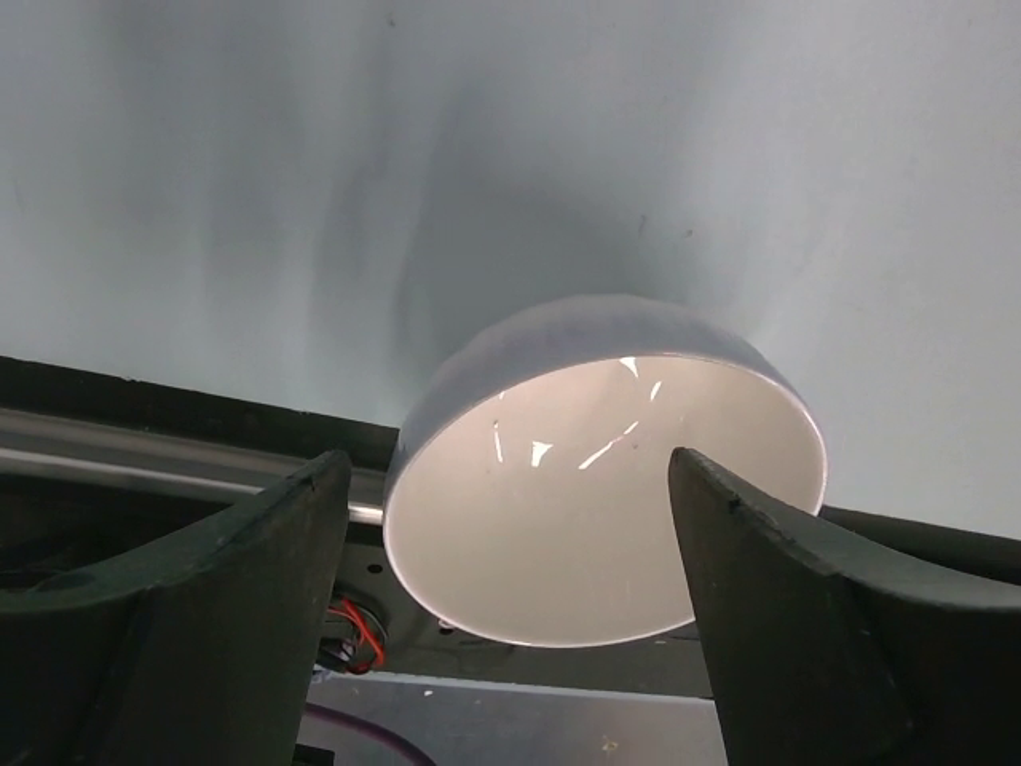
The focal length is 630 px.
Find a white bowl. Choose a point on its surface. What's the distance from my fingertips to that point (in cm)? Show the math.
Where the fingertips would meet: pixel (508, 462), depth ≈ 14.9 cm
White bowl: pixel (530, 525), depth ≈ 21.0 cm
Ahead = object depth - fingertip depth = 21.0 - 14.9 = 6.1 cm
Right of the fingertips ≈ 0.7 cm
Down from the fingertips ≈ 2.9 cm
Straight-line distance = √(ahead² + right² + down²) = √(6.1² + 0.7² + 2.9²) = 6.8 cm
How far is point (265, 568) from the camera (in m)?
0.098
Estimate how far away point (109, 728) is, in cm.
6.4
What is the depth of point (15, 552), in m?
0.239
